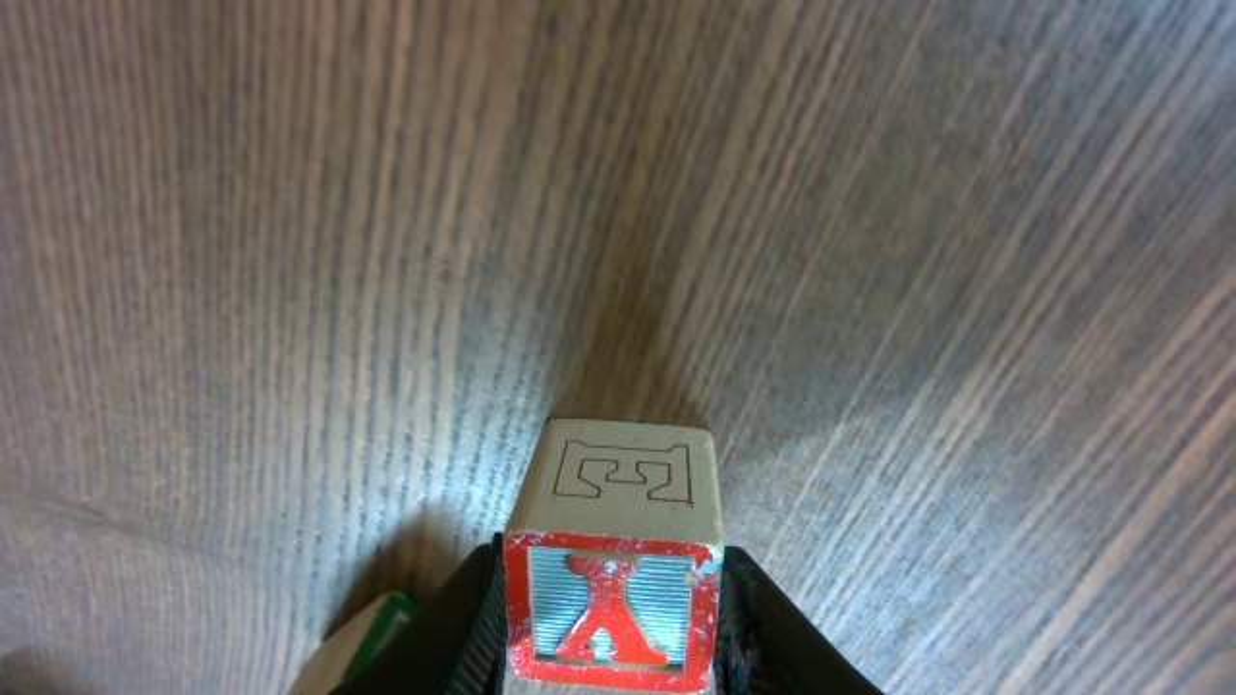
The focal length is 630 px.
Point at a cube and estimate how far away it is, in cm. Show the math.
Position in the image: (615, 543)
Opposite edges: (504, 547), (722, 562)
Span in the image = √((722 - 504)² + (562 - 547)²) = 219 px
Physical span ≈ 3.0 cm
Depth = focal length · physical span / span in the image = 630 · 3.0 / 219 = 8.6 cm
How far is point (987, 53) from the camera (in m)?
0.08
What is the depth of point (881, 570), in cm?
11.8
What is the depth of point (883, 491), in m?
0.11
